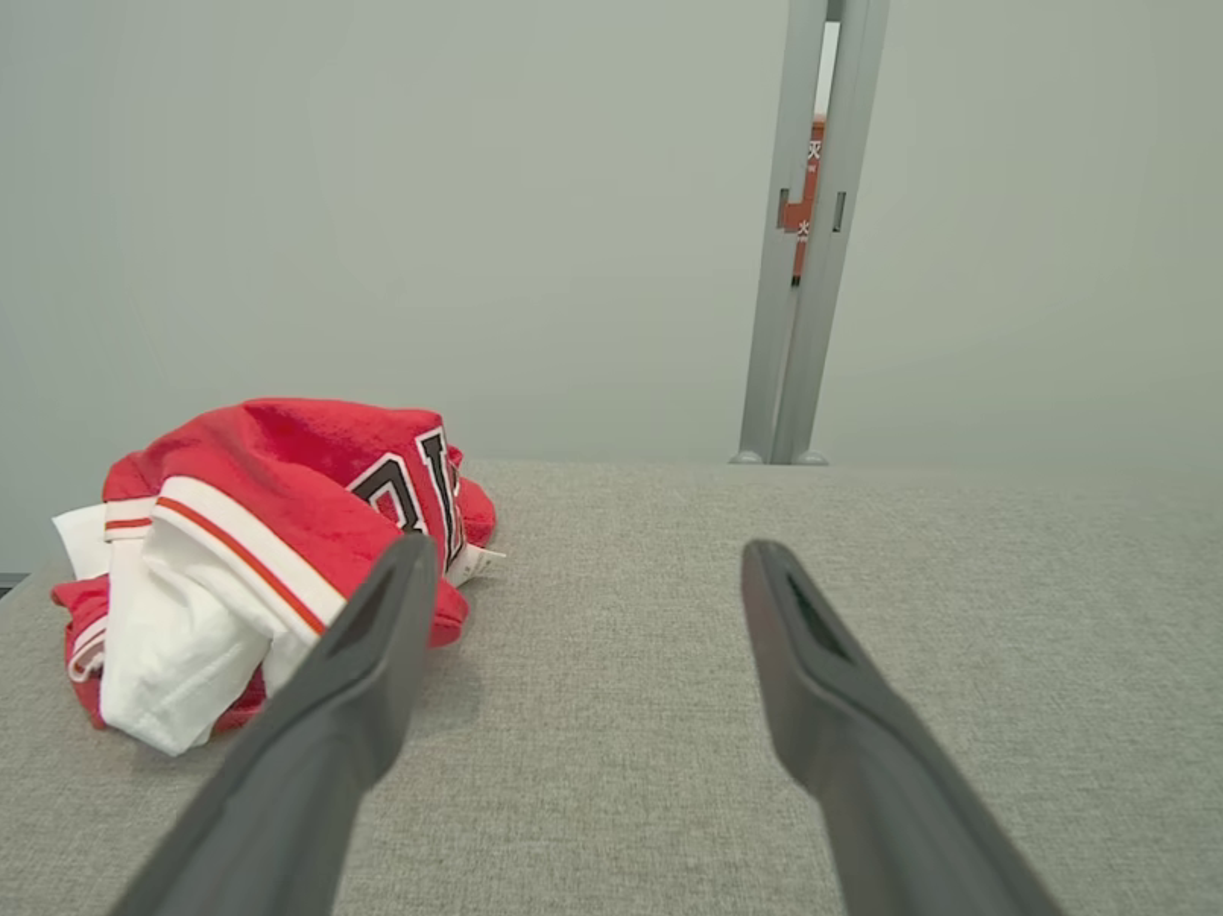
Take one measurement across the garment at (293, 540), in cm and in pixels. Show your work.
Actual size ≈ 15.9 cm
Endpoints: (68, 634), (458, 473)
Size in the image = √((458 − 68)² + (634 − 473)²) = 422 px
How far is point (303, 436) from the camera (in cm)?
26.8
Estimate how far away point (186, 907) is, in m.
0.057
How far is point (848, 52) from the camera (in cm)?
61.8
